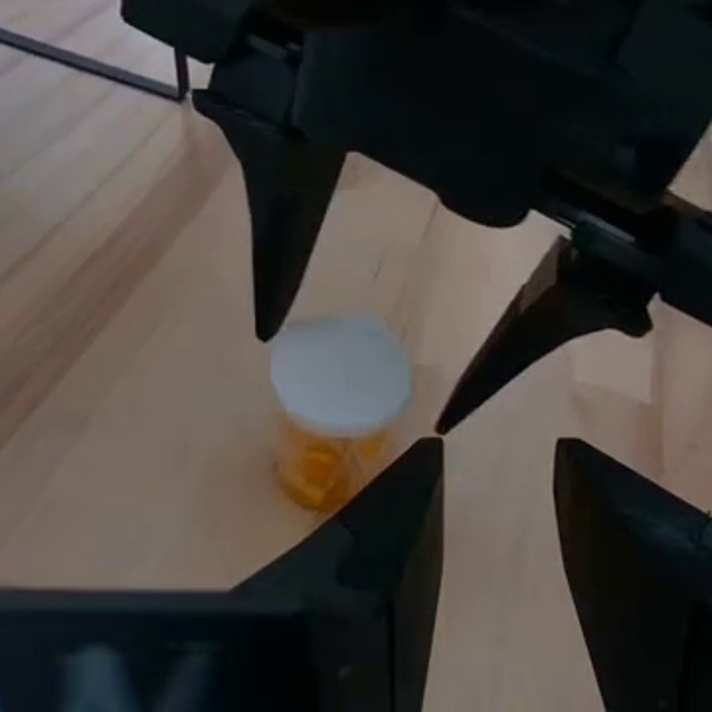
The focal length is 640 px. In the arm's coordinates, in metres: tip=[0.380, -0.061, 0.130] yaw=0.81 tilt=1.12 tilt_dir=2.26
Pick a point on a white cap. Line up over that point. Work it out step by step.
White cap: pixel (337, 355)
Where the gripper would land: (383, 698)
Error right in the image ≈ -0.032 m
Error up in the image ≈ 0.080 m
Image right, in the arm's axes = (cos(yaw), sin(yaw)) = (cos(0.81), sin(0.81)) = (0.689, 0.724)
Image up, in the arm's axes = (-sin(yaw), cos(yaw)) = (-0.724, 0.689)
Move = error right × image right + error up × image up = -0.032 × (0.689, 0.724) + 0.080 × (-0.724, 0.689) = (-0.080, 0.032) m
Goal = tip + move = (0.380, -0.061) + (-0.080, 0.032) = (0.300, -0.029) m
Distance to move = √((-0.080)² + 0.032²) = 0.086 m
Lined up to begin with (within 0.02 m)? 0.086 ≥ 0.02, so no
